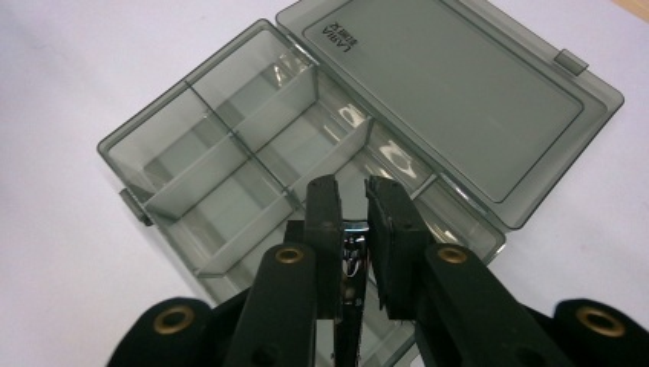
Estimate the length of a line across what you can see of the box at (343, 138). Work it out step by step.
Physical size ≈ 32.0 cm
Opposite edges: (116, 173), (620, 96)
Size in the image = √((620 - 116)² + (173 - 96)²) = 510 px
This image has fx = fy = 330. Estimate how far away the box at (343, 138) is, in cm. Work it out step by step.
Depth = focal length × physical size / size in the image = 330 × 32.0 / 510 = 20.7 cm
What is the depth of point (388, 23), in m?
0.247
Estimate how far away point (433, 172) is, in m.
0.178
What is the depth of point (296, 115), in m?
0.230
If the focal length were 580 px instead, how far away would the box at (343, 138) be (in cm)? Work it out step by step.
Depth = focal length × physical size / size in the image = 580 × 32.0 / 510 = 36.4 cm
